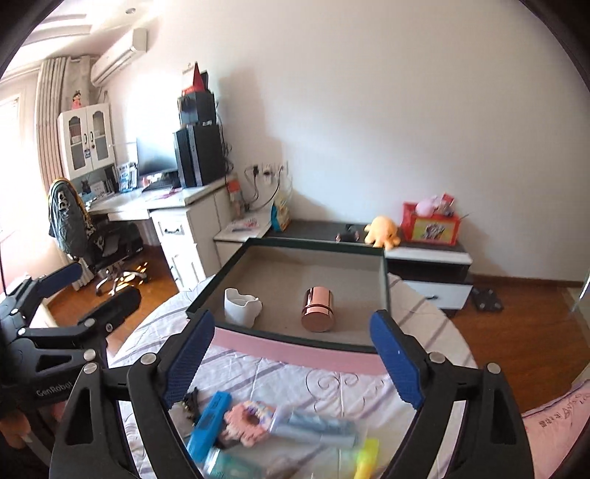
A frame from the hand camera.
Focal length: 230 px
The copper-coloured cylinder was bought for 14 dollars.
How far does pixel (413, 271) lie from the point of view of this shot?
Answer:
The depth is 1105 mm.
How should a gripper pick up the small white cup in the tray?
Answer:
Gently, gripping it by its sides
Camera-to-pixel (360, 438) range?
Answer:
I'd estimate 152 mm.
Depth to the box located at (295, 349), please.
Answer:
Approximately 259 mm.
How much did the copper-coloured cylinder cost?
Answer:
It cost 14 dollars.
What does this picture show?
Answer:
A robot gripper's view of a room with a shallow tray and assorted small items on a table, and a desk, cabinets and a soft toy in the background.
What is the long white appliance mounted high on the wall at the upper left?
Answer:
An air conditioner
